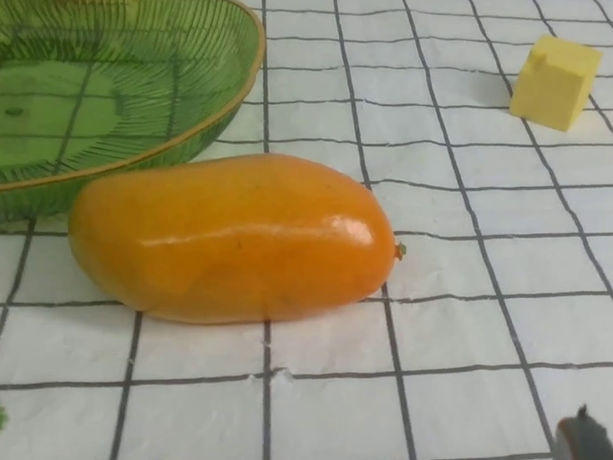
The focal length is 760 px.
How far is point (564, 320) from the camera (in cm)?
30.1
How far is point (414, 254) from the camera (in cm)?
32.5
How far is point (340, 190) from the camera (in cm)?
27.6
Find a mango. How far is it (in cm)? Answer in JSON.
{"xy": [234, 239], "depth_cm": 25.8}
